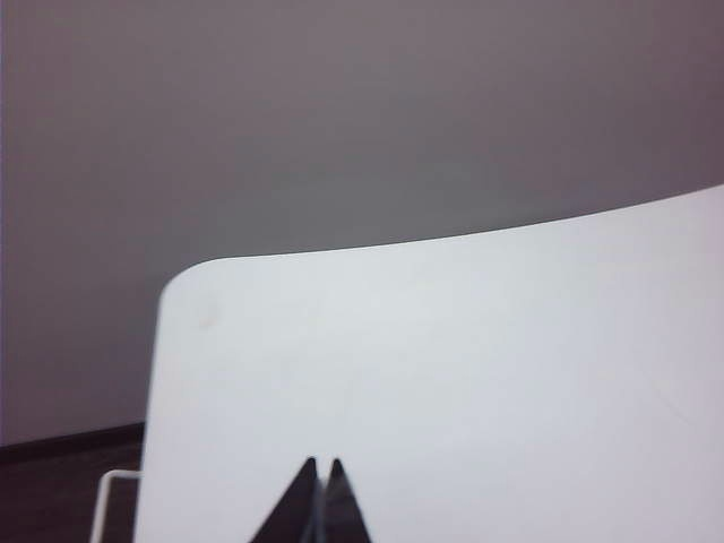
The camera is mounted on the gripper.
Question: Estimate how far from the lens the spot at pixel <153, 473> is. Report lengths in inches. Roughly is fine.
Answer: 12 inches

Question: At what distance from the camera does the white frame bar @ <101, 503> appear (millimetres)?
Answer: 332 millimetres

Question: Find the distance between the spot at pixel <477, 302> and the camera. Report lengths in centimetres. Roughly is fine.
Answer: 42 centimetres

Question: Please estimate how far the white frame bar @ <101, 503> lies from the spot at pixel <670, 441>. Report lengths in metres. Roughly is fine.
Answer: 0.36 metres

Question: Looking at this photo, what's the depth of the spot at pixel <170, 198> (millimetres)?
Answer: 765 millimetres

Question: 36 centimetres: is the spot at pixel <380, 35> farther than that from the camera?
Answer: yep

